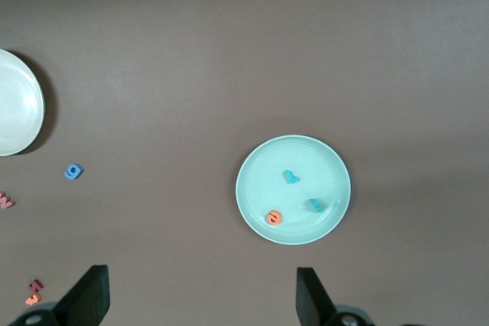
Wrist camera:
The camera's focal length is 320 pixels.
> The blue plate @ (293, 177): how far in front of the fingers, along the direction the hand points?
Roughly 0.408 meters ahead of the tips.
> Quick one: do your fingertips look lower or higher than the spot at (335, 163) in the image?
The fingertips are lower in the image.
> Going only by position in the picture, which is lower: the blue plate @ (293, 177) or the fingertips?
In the picture, the fingertips appear lower than the blue plate @ (293, 177).
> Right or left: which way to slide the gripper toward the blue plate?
Right, as far as I can tell.
